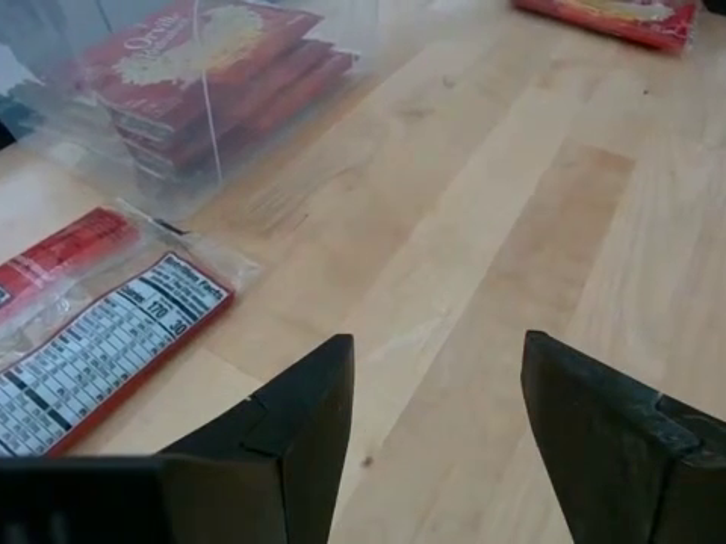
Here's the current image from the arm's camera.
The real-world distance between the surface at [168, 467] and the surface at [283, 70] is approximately 29.2 cm.
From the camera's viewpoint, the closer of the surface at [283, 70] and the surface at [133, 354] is the surface at [133, 354].
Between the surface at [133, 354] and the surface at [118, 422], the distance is 2.8 cm.
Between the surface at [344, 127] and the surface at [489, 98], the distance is 11.2 cm.
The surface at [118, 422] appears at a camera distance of 20.4 cm.
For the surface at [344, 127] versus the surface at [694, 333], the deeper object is the surface at [344, 127].
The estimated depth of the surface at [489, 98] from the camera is 35.7 cm.
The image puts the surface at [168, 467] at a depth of 3.7 cm.
